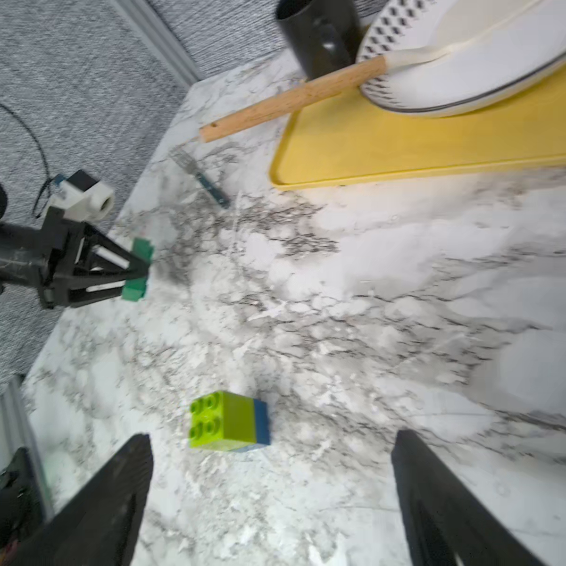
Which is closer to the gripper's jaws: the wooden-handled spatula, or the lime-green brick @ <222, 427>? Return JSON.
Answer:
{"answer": "lime-green brick"}
